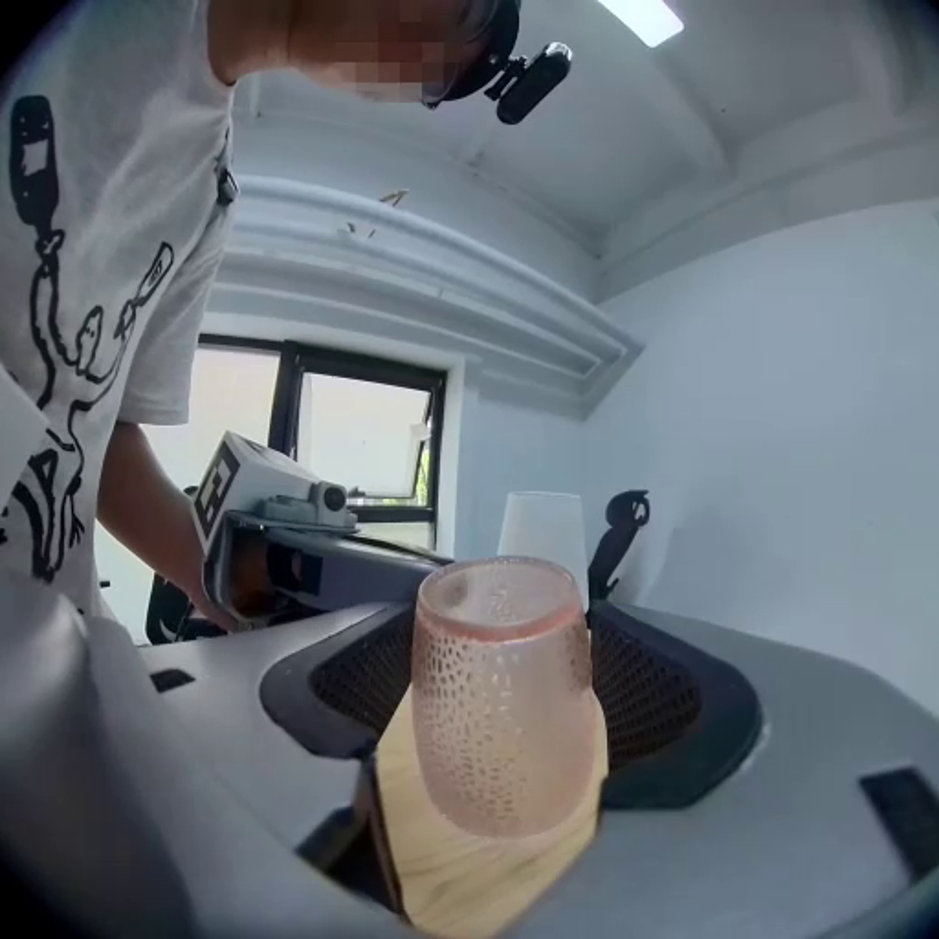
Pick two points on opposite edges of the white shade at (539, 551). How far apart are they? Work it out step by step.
Physical size ≈ 12.2 cm
Edge pixels: (499, 551), (585, 551)
Apparent size = 585 − 499 = 86 px
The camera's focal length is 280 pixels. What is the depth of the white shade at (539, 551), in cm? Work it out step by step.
Depth = focal length × physical size / apparent size = 280 × 12.2 / 86 = 39.7 cm
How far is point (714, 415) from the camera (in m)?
1.245
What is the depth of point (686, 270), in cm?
134.0
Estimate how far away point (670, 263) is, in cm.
143.6
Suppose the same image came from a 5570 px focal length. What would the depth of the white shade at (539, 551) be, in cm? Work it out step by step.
Depth = focal length × physical size / apparent size = 5570 × 12.2 / 86 = 790.2 cm
